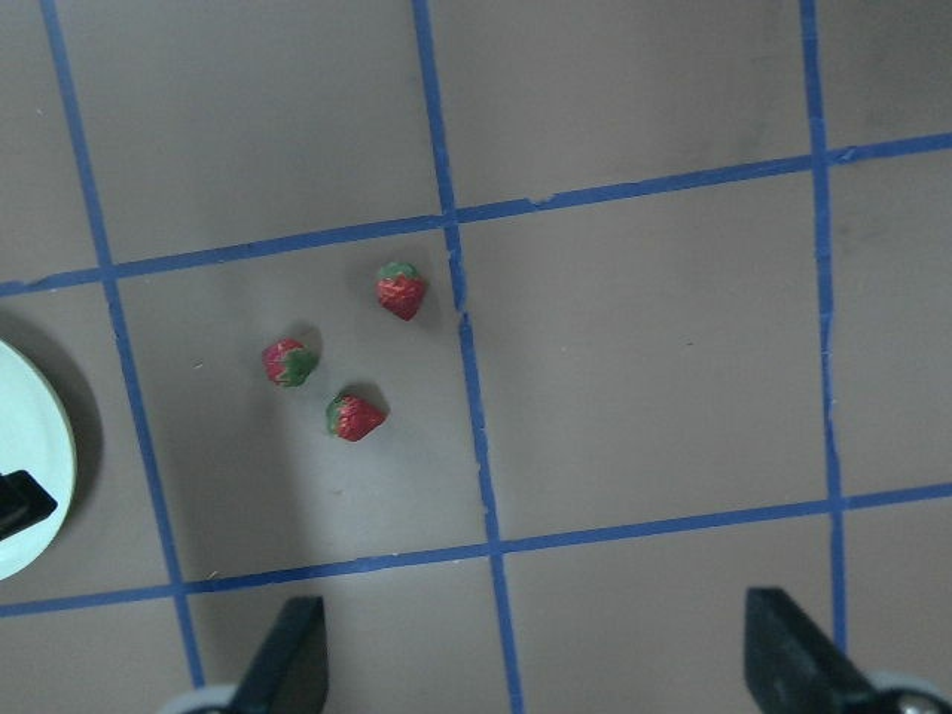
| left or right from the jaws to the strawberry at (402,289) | left |
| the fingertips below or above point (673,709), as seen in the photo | above |
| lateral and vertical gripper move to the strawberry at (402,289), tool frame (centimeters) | 6 to the left, then 7 up |
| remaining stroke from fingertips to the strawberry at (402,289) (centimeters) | 29 |
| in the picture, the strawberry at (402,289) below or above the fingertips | above |
